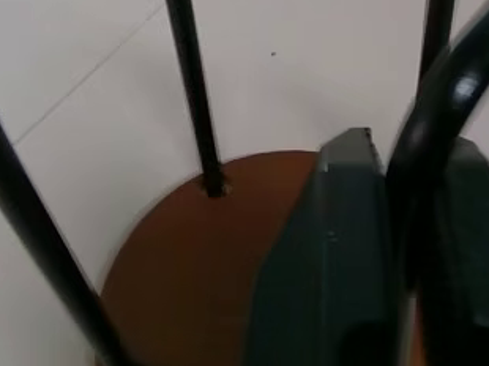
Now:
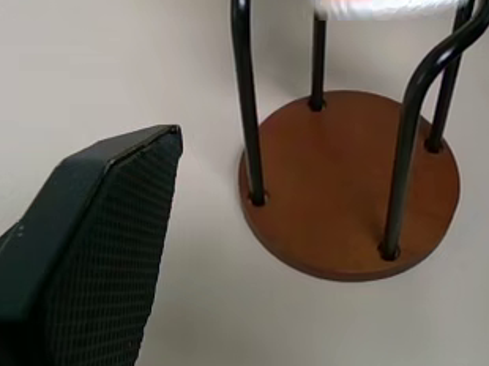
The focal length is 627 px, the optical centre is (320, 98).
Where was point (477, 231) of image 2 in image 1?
out of view
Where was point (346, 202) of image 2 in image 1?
out of view
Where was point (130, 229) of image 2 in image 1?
on the gripper
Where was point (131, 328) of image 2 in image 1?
on the gripper
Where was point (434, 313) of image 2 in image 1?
out of view
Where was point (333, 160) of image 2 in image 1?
out of view
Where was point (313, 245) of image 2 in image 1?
out of view
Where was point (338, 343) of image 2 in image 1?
out of view
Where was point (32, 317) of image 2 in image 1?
on the gripper
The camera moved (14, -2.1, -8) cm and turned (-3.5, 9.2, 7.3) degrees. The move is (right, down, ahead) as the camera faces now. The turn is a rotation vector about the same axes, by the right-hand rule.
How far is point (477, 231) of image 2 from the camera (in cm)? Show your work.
Match in image 1: out of view, so can't triangulate
Depth by eye ≈ 28.3 cm
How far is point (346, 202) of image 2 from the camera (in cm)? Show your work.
Match in image 1: out of view, so can't triangulate
Depth by eye ≈ 28.0 cm
